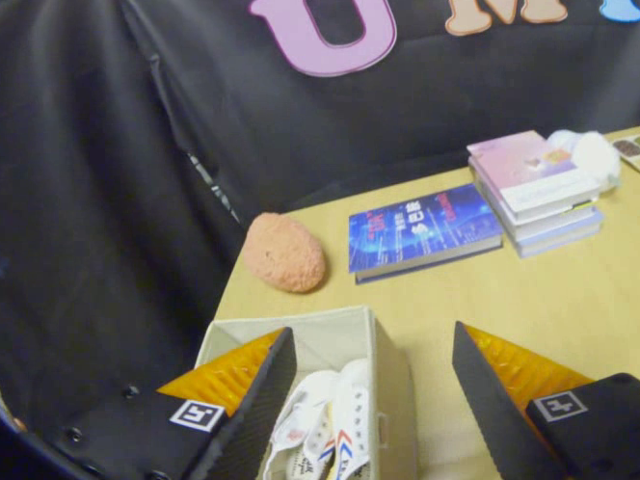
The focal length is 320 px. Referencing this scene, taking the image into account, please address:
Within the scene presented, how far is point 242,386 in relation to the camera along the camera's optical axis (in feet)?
0.313

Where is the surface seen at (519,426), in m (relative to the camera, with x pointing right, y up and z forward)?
(0.049, -0.061, 0.058)

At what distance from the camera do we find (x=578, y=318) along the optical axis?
1.006ft

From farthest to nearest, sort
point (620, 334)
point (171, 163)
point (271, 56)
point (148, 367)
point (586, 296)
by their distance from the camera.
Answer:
point (171, 163) > point (271, 56) > point (148, 367) > point (586, 296) > point (620, 334)

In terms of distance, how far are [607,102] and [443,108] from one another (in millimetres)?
525

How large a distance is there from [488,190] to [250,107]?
0.600 metres

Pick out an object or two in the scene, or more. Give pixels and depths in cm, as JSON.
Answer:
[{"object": "storage box", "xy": [394, 424], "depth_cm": 22.5}]

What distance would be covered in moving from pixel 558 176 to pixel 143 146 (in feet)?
2.819

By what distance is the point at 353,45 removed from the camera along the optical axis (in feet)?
1.932

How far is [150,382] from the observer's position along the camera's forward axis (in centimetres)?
49.9

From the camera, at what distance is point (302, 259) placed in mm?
529

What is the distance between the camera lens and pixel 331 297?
1.712 ft

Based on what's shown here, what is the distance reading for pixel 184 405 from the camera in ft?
0.244

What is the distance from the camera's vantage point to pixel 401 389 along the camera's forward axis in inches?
11.32

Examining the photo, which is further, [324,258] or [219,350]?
[324,258]

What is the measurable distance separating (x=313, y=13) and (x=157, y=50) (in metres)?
0.422

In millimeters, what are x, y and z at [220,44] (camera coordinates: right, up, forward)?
(-273, 531, 608)
